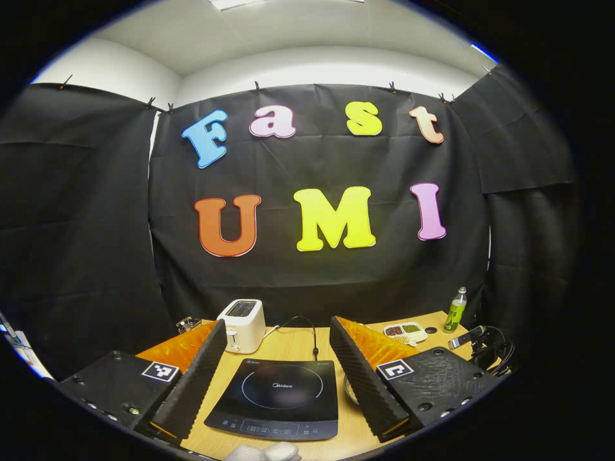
In camera coordinates, the point at 204,216 has a depth of 82 centimetres.
Given the point at 278,319 and the point at 259,380, the farther one from the lens is the point at 278,319.
The distance between the lens and the point at 168,297 is 81 centimetres.
